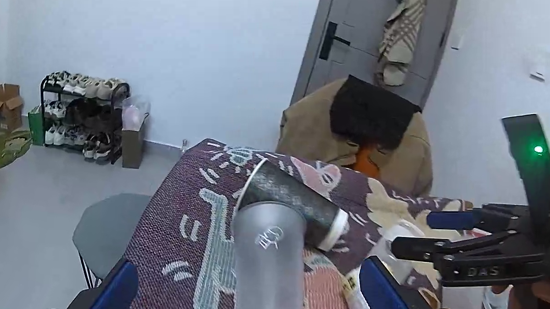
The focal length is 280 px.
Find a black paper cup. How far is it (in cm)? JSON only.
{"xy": [269, 185], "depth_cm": 34.3}
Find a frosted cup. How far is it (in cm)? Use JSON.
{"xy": [269, 232], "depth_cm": 27.1}
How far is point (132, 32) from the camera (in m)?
1.457
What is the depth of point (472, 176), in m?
1.070
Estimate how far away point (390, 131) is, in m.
0.877
